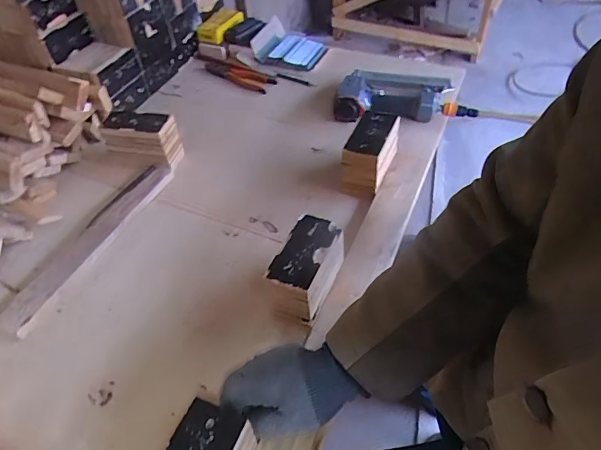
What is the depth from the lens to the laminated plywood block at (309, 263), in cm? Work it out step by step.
Edges: (329, 220), (278, 315)
True size across the view: about 14.2 cm
Size in the image = sqrt((329 - 278)^2 + (315 - 220)^2) = 108 px
Focal length: about 440 px
Depth = focal length * true size / size in the image = 440 * 14.2 / 108 = 57.9 cm
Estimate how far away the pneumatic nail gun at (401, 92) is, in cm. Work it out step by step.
Edges: (335, 92), (454, 92)
True size across the view: about 23.5 cm
Size in the image = 454 - 335 = 119 px
Depth = focal length * true size / size in the image = 440 * 23.5 / 119 = 86.9 cm
